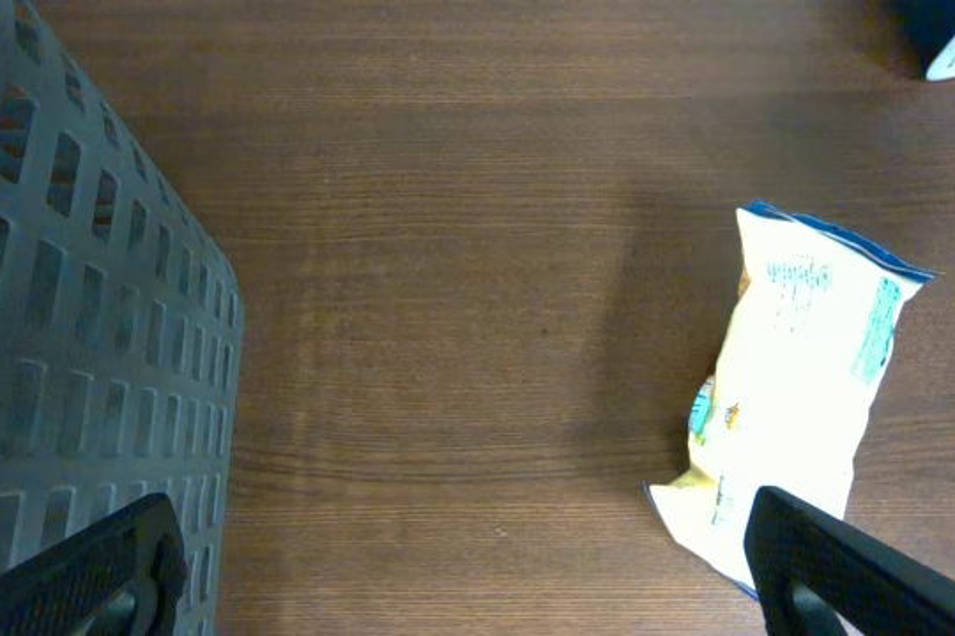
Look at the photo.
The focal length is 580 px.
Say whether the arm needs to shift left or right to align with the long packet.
right
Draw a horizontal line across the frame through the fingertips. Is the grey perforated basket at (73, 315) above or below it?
above
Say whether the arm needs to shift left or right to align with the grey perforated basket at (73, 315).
left
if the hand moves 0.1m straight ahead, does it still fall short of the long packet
yes
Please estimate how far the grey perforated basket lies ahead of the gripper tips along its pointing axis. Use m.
approximately 0.095m
